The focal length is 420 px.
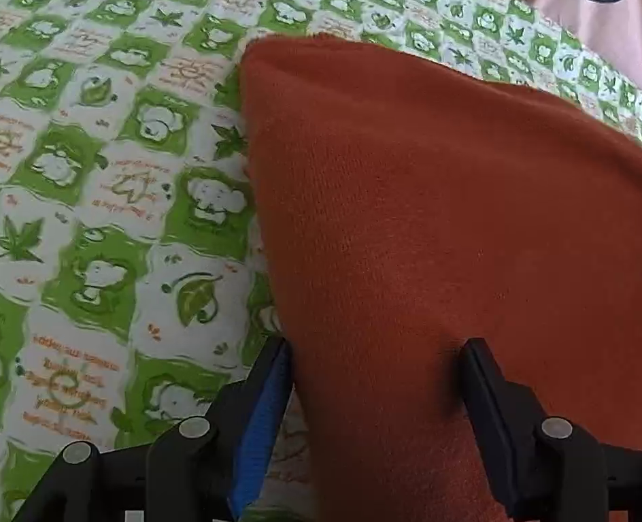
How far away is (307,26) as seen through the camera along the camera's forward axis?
0.955 ft

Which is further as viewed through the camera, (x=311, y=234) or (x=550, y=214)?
(x=550, y=214)

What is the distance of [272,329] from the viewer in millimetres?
169

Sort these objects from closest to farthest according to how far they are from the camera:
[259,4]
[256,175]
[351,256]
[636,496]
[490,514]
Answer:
[636,496] < [490,514] < [351,256] < [256,175] < [259,4]

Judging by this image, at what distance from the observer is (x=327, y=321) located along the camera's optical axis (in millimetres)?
127

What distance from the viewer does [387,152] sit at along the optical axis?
0.558ft

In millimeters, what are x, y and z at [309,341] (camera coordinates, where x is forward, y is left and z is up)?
(127, 4, -25)

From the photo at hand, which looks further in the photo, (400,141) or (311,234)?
(400,141)

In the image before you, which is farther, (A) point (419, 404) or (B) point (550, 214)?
(B) point (550, 214)

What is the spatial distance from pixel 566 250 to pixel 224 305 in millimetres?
150

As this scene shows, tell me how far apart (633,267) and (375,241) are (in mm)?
137

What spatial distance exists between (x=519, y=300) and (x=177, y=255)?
0.14 meters

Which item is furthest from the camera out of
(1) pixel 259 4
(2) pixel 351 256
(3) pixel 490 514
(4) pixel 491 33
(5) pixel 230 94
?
(4) pixel 491 33

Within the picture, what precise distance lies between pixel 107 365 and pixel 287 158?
10.5 cm

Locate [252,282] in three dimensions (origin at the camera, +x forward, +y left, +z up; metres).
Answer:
(0.177, 0.029, -0.009)

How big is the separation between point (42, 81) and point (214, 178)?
5.01 inches

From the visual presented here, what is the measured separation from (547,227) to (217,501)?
0.17 m

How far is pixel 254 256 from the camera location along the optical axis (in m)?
0.18

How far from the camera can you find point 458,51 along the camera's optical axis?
0.35 meters

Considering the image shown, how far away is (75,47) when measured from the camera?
0.21 m

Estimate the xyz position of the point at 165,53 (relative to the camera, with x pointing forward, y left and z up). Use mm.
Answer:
(232, 103, 129)

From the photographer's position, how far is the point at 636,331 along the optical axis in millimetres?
148

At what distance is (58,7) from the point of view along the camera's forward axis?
22.2 centimetres
